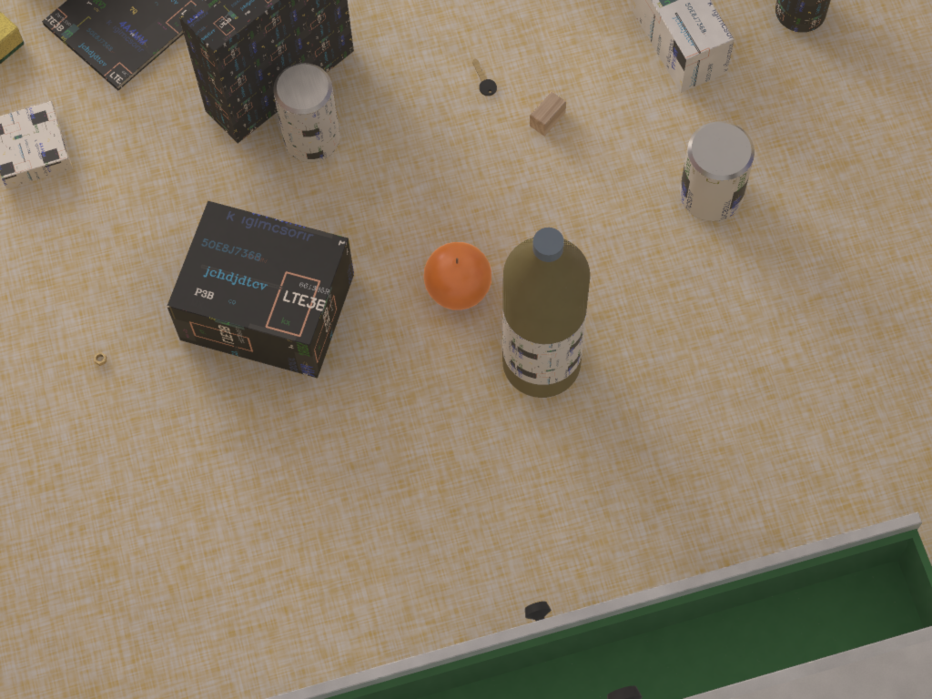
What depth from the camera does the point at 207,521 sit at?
2.122 meters

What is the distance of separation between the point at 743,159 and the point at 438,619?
1.982 ft

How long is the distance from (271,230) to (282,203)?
12.7cm

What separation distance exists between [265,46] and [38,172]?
0.316m

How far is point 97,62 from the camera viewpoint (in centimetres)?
233.2

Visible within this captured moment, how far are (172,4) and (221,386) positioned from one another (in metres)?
0.499

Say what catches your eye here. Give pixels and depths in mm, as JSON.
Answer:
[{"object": "bottle", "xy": [544, 314], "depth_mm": 1956}, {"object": "box", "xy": [258, 52], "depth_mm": 2178}]

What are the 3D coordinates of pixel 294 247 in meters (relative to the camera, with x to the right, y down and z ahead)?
(-0.188, -0.112, 2.138)

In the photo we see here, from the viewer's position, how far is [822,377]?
7.137 feet

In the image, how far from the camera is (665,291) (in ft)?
7.276

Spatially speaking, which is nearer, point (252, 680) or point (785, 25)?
point (252, 680)

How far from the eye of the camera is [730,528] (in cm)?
211.1

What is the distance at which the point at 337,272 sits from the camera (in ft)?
6.998

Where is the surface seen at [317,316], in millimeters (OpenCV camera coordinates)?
(-160, -36, 2107)

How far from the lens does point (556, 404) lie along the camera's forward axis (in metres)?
2.168

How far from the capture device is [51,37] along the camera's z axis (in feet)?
7.733
